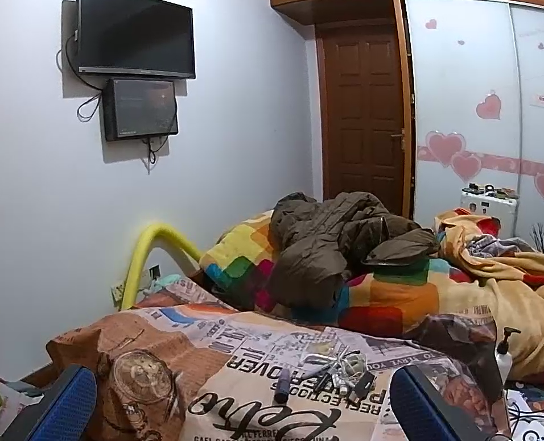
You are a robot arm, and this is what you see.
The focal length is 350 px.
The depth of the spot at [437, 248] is 946mm.
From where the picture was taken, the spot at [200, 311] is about 903mm away.
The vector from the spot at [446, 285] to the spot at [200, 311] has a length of 661mm.
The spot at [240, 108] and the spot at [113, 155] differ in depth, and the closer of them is the spot at [113, 155].
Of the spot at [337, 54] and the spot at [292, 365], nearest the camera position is the spot at [292, 365].
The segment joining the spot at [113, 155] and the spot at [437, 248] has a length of 1371mm.
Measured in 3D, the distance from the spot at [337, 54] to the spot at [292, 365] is 3071mm.
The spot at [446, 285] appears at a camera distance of 828mm.
